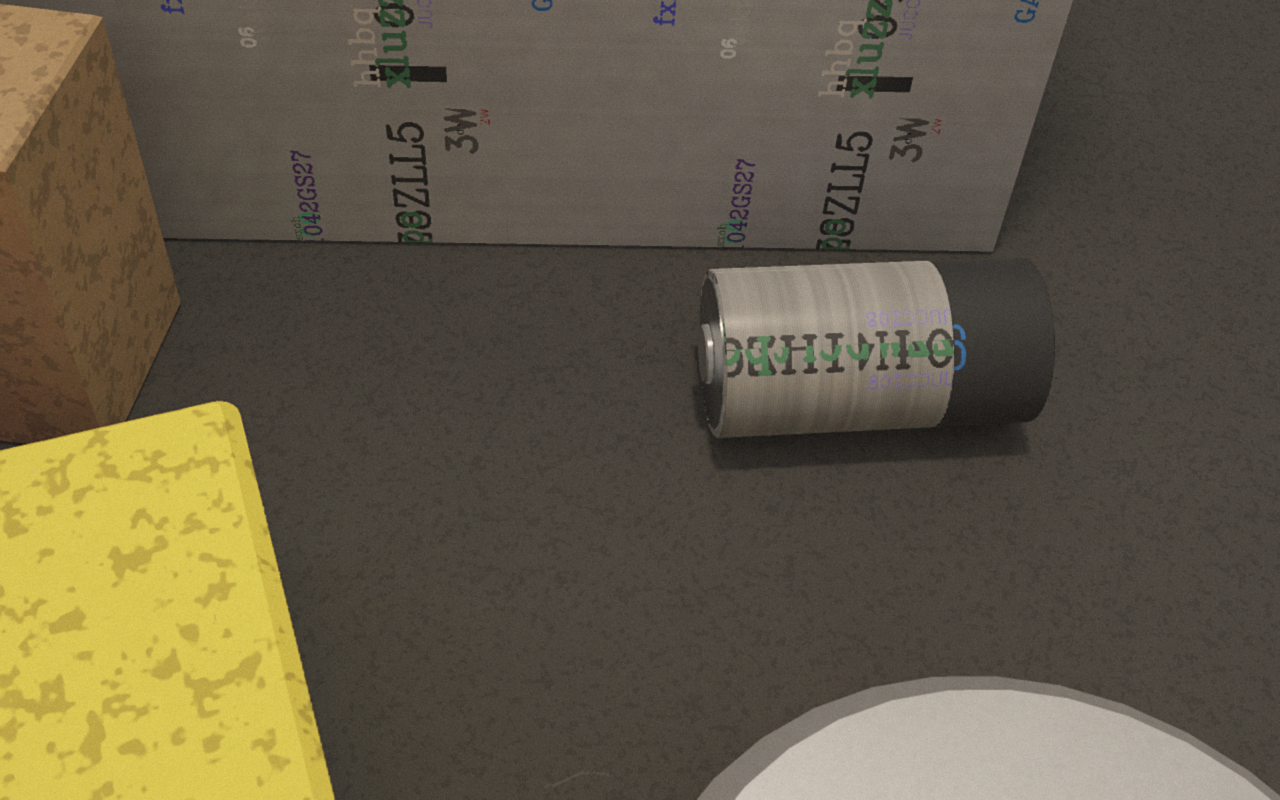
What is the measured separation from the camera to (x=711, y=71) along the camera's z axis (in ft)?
0.753

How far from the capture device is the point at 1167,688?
0.674ft

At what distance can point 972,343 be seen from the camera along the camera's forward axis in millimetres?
216

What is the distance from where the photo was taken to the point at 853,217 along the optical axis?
0.833 ft

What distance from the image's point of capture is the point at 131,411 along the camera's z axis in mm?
229

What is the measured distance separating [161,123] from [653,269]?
0.084 m

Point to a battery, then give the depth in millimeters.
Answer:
[874, 346], 214 millimeters

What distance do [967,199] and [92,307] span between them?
5.61 inches

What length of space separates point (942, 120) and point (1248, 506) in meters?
0.078

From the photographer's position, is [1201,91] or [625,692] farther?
[1201,91]

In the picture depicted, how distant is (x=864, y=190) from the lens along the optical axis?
24.9 cm

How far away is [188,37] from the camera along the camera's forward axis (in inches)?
8.74

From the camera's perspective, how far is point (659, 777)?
0.193 m

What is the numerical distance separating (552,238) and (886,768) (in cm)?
12.7

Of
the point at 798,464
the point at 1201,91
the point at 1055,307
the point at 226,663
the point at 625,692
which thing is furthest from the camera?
the point at 1201,91

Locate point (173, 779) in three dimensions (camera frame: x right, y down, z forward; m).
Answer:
(-0.048, 0.039, 0.150)

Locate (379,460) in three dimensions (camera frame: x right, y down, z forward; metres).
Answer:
(-0.040, 0.009, 0.225)

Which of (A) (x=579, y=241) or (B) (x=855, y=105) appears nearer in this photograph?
(B) (x=855, y=105)
